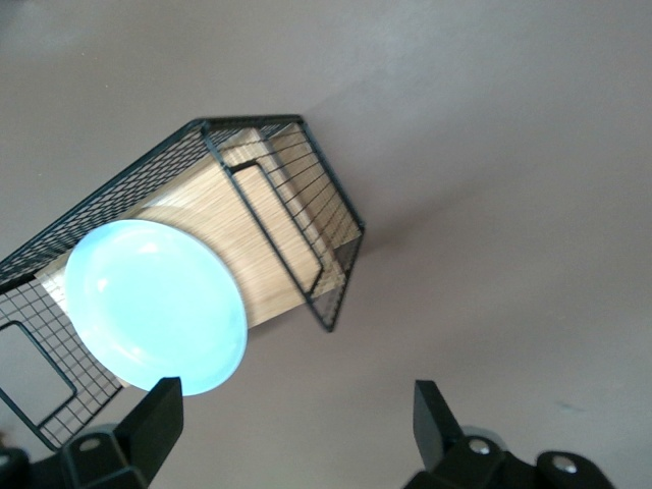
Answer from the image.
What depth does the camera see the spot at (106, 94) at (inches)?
~19.1 in
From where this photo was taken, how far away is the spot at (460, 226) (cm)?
~46.6 cm
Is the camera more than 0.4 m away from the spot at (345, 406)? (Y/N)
Y
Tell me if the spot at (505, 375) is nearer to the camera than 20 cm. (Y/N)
N
